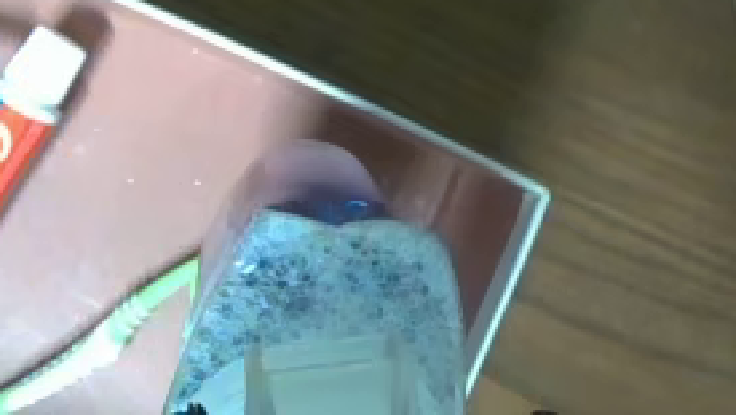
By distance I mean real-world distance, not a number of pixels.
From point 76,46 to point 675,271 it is eight inches.
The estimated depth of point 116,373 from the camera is eleven inches.
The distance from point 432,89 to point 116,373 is five inches.
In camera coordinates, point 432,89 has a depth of eleven inches.
